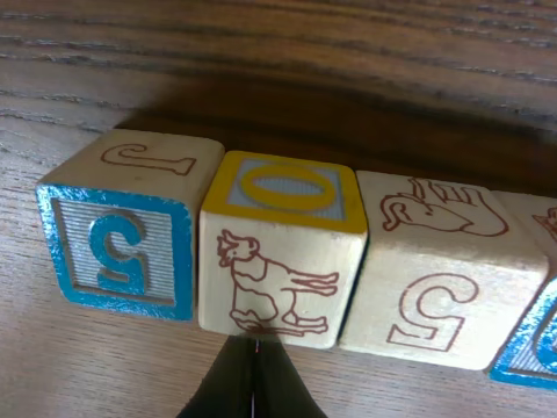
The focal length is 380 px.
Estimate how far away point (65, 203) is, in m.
0.068
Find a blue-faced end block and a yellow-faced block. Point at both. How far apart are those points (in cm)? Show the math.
Blue-faced end block: at (114, 295), depth ≈ 7.9 cm
Yellow-faced block: at (282, 238), depth ≈ 6.5 cm
Gap in the image plane ≈ 3.6 cm
Depth gap = 7.9 - 6.5 = 1.4 cm
Distance = sqrt(gap in the image plane^2 + depth gap^2) = sqrt(3.6^2 + 1.4^2) = 3.9 cm
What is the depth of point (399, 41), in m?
0.075
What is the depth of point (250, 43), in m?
0.079
